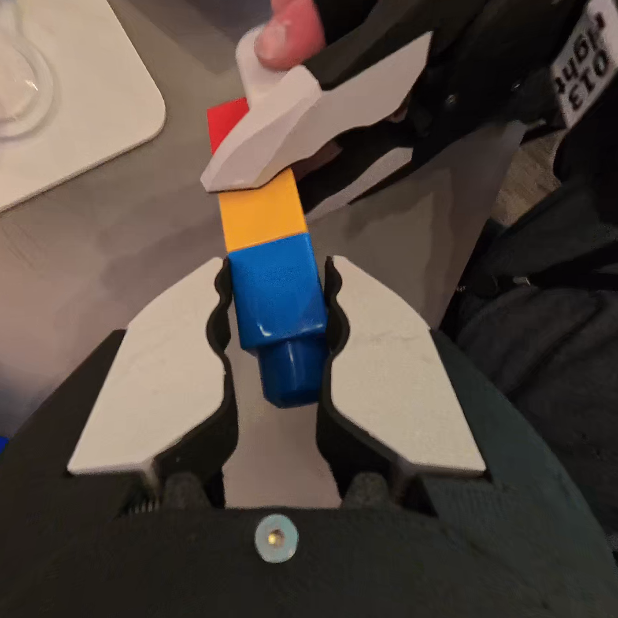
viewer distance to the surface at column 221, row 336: 102 millimetres
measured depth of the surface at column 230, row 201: 136 millimetres
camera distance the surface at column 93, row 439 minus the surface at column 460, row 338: -384 millimetres
